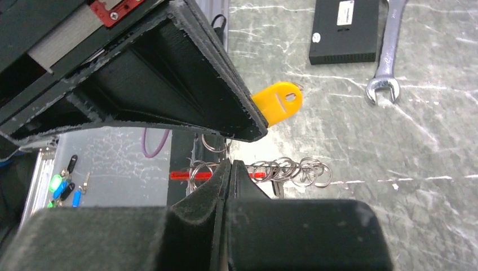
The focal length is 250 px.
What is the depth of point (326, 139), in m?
0.378
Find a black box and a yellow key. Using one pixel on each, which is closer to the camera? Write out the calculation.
Black box: pixel (345, 19), depth ~ 39.4 cm
Yellow key: pixel (278, 101), depth ~ 13.4 cm
Depths: 13.4 < 39.4
Answer: yellow key
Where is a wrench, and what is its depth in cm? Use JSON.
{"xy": [384, 81], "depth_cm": 36.0}
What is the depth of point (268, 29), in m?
0.481
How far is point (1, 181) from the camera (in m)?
0.769
